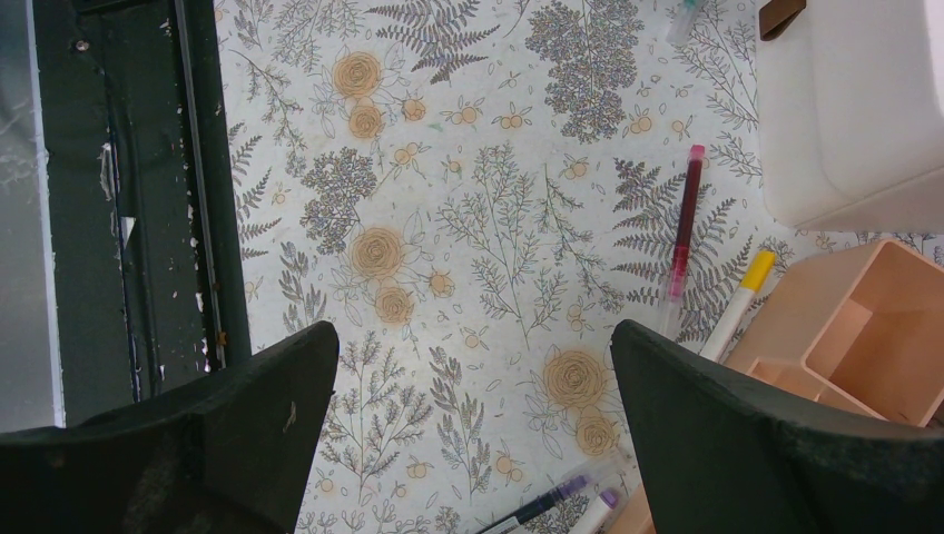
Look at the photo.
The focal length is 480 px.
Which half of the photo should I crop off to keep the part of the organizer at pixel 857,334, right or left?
left
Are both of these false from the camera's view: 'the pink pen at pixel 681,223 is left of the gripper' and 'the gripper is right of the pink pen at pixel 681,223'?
yes
